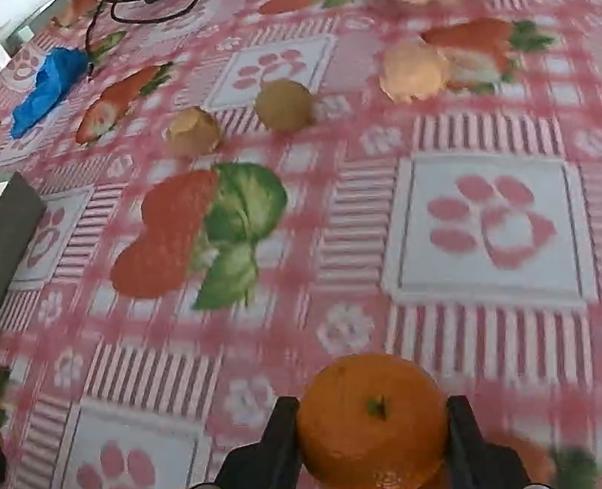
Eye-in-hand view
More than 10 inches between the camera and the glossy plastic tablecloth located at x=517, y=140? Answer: no
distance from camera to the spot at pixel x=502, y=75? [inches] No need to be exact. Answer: 8 inches
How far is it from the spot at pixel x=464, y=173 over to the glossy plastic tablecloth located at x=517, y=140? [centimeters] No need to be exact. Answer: 3 centimeters
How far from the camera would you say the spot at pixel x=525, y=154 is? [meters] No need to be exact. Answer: 0.17 meters
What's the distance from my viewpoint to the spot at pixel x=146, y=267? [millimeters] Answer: 202 millimeters
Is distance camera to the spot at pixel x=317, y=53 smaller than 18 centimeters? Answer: no
